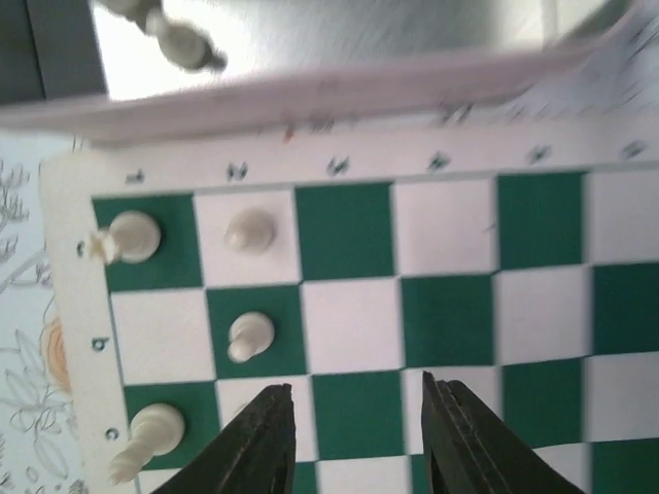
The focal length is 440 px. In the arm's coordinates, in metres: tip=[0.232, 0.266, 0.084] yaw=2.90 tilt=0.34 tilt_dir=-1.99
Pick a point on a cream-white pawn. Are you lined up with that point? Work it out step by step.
Cream-white pawn: pixel (158, 426)
Spot straight below the gripper: (357, 318)
Gap right in the picture ~ -0.076 m
Gap up in the picture ~ -0.039 m
Picture right, in the arm's axes = (cos(yaw), sin(yaw)) = (cos(2.90), sin(2.90)) = (-0.971, 0.239)
Picture up, in the arm's axes = (-sin(yaw), cos(yaw)) = (-0.239, -0.971)
Move = gap right * picture right + gap up * picture up = -0.076 * (-0.971, 0.239) + (-0.039) * (-0.239, -0.971) = (0.083, 0.020) m
Target = tip + move = (0.232, 0.266) + (0.083, 0.020) = (0.315, 0.286) m
Distance to move = sqrt(0.083**2 + 0.020**2) = 0.085 m
Lined up (within 0.02 m)? 0.085 >= 0.02, so no
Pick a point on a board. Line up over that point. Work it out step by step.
Board: pixel (503, 256)
Spot straight below the gripper: (357, 318)
Gap right in the picture ~ 0.056 m
Gap up in the picture ~ 0.023 m
Picture right, in the arm's axes = (cos(yaw), sin(yaw)) = (cos(2.90), sin(2.90)) = (-0.971, 0.239)
Picture up, in the arm's axes = (-sin(yaw), cos(yaw)) = (-0.239, -0.971)
Move = gap right * picture right + gap up * picture up = 0.056 * (-0.971, 0.239) + 0.023 * (-0.239, -0.971) = (-0.060, -0.009) m
Target = tip + move = (0.232, 0.266) + (-0.060, -0.009) = (0.172, 0.257) m
Distance to move = sqrt((-0.060)**2 + (-0.009)**2) = 0.061 m
Lined up before the move (within 0.02 m)? 0.061 >= 0.02, so no
